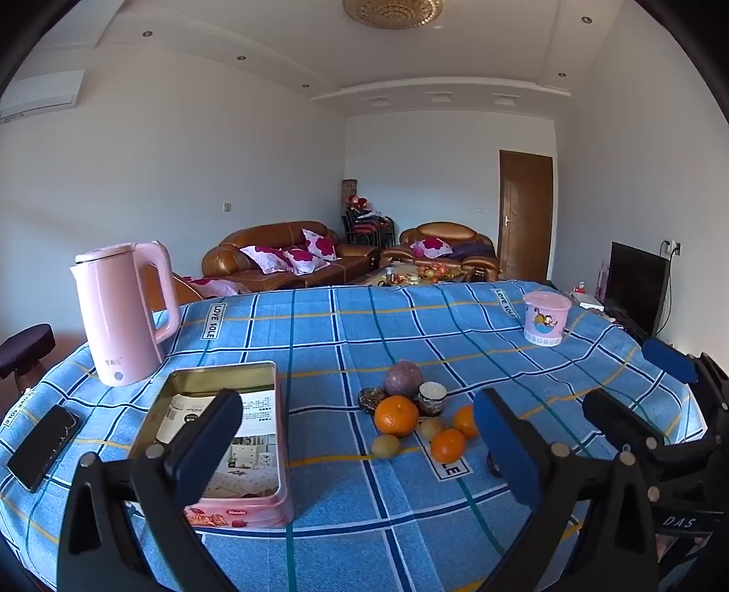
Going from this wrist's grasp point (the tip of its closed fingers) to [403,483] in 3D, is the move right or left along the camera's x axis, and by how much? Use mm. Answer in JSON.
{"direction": "right", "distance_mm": 42}

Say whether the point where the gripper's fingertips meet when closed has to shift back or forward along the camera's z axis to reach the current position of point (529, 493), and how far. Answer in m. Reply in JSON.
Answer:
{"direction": "back", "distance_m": 0.075}

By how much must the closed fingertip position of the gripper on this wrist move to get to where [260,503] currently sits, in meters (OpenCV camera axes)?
(-0.068, 0.101, 0.023)

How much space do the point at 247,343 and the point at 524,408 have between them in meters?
0.436

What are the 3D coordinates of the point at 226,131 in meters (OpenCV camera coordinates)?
(-1.371, -1.903, 2.255)

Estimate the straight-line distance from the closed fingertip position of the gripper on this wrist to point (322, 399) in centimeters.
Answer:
22.1

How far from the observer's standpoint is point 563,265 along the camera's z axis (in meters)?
3.243

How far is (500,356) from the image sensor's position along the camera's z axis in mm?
412

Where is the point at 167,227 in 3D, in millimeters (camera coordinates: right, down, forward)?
(-1664, -745, 1960)

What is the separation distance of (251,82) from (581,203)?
439.0 cm

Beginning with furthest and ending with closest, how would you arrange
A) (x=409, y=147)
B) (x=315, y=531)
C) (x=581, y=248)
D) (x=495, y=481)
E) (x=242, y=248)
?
(x=409, y=147) → (x=581, y=248) → (x=242, y=248) → (x=495, y=481) → (x=315, y=531)

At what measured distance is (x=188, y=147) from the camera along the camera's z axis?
1.925 meters

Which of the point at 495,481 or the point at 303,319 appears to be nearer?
the point at 495,481

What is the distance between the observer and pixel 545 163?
3120mm

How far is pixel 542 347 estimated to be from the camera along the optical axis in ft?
1.440

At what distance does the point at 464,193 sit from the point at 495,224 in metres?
0.673

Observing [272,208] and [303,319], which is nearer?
[303,319]

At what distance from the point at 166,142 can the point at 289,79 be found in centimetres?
189.0

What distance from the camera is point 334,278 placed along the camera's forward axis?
273.3 centimetres

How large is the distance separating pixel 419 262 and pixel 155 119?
10.515ft

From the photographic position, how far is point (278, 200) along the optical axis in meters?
3.198

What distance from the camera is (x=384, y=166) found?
4178mm

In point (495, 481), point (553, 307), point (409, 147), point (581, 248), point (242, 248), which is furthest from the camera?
point (409, 147)

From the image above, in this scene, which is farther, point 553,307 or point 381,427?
point 553,307

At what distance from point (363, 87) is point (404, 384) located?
13.684 feet

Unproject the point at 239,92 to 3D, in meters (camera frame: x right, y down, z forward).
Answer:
(-1.311, -2.466, 2.198)

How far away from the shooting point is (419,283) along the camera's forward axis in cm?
200.1
